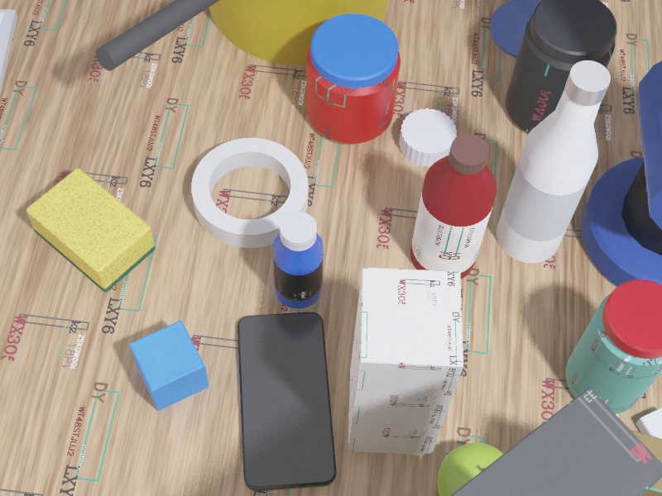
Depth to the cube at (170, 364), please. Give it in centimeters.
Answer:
82.0 cm
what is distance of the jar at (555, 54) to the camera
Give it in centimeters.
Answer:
90.4 cm
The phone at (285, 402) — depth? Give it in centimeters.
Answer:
84.9 cm
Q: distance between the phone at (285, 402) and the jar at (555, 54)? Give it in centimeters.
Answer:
39.1 cm
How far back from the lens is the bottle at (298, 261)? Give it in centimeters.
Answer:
83.3 cm
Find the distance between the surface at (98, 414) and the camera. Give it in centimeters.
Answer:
84.7 cm
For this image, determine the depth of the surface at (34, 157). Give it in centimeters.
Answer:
97.5 cm
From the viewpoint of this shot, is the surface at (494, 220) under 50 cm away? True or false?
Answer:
false
